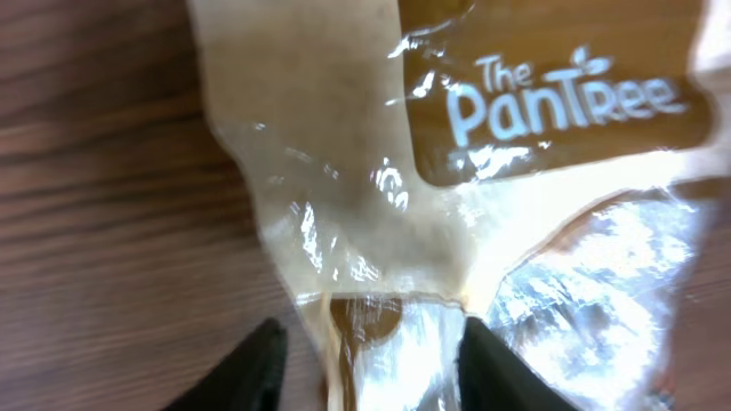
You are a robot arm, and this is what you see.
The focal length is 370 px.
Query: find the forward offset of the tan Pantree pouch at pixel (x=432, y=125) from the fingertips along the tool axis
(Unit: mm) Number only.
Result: 32
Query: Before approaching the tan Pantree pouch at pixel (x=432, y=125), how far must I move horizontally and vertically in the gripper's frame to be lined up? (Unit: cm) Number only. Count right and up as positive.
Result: [+1.9, +4.7]
